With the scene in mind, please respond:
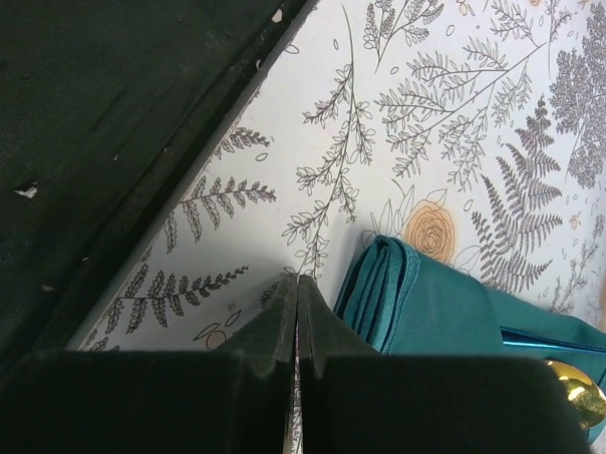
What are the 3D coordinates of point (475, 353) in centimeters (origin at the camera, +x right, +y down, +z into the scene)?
(8.1, 6.0, 18.5)

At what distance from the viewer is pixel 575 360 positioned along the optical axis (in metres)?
0.254

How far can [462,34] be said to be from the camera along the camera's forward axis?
20.3 centimetres

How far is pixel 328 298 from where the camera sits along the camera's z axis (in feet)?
0.541

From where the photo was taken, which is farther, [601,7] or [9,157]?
[601,7]

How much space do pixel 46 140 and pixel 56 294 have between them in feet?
0.143

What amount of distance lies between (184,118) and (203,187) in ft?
0.076

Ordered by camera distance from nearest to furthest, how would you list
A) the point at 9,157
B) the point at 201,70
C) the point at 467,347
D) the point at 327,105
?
the point at 9,157, the point at 201,70, the point at 327,105, the point at 467,347

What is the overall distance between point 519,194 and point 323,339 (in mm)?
207

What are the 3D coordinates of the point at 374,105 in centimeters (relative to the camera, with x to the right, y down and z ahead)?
(3.1, -5.3, 17.3)

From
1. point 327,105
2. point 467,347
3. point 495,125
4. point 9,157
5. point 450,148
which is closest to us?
point 9,157

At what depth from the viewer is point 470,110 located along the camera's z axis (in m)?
0.210

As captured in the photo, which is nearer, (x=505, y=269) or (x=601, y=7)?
(x=505, y=269)

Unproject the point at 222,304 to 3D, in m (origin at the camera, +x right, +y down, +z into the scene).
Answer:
(-0.029, 0.027, 0.139)

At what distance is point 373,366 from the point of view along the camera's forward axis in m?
0.033

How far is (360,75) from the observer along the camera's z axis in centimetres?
16.8

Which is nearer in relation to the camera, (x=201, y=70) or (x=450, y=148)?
(x=201, y=70)

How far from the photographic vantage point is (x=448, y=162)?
20.3 cm

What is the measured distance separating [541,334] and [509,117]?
133mm

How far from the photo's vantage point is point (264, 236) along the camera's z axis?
14.7cm

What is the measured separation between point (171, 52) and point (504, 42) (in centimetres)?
19.1

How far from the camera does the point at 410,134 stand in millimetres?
186

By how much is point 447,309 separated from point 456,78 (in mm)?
117
